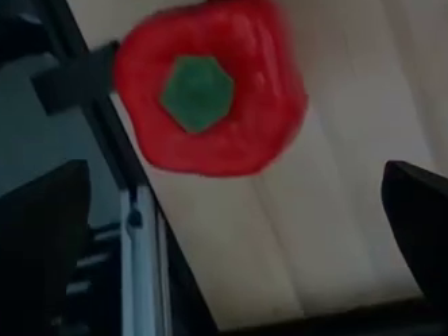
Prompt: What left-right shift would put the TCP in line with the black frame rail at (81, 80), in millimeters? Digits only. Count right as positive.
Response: -75

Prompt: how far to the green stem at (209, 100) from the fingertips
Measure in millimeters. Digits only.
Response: 46

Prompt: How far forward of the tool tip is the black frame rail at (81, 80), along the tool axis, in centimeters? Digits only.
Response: 13.4

